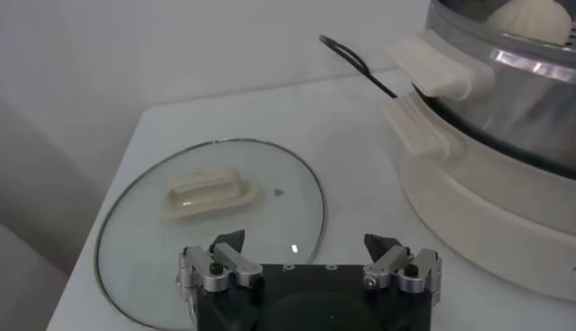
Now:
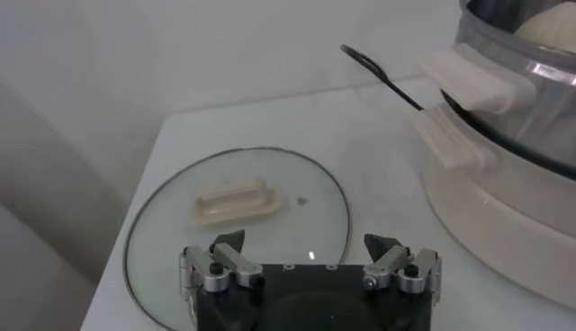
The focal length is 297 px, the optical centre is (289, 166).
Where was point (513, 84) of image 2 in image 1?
[473, 70]
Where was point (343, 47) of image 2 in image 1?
[321, 37]
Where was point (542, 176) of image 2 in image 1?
[503, 162]
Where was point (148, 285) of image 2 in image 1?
[119, 280]
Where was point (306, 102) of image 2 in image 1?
[286, 93]
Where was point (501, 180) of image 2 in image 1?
[467, 167]
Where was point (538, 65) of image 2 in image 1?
[501, 52]
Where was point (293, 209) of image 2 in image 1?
[269, 200]
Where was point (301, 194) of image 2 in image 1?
[278, 186]
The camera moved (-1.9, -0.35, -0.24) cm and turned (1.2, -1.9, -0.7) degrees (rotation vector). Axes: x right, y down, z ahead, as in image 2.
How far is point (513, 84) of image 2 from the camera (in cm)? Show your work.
In image 1: (473, 70)
Lens distortion: small
Corrected for the turn = (473, 70) rotated by (-1.2, 1.9, 0.7) degrees = (487, 77)
Disparity in x = 487 − 513 = -26 px
Pixels from centre = 487 − 289 = 198 px
Depth = (focal length × move right − pixels from centre × move ahead) / disparity = (297 × (-1.9) − 198 × (-0.24)) / (-26) = (-564.3 − (-47.52)) / (-26) = -516.78 / (-26) = 19.9 cm
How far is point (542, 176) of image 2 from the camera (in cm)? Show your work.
In image 1: (503, 162)
Lens distortion: small
Corrected for the turn = (503, 162) rotated by (-1.2, 1.9, 0.7) degrees = (518, 171)
Disparity in x = 518 − 542 = -24 px
Pixels from centre = 518 − 289 = 229 px
Depth = (focal length × move right − pixels from centre × move ahead) / disparity = (297 × (-1.9) − 229 × (-0.24)) / (-24) = (-564.3 − (-54.96)) / (-24) = -509.34 / (-24) = 21.2 cm
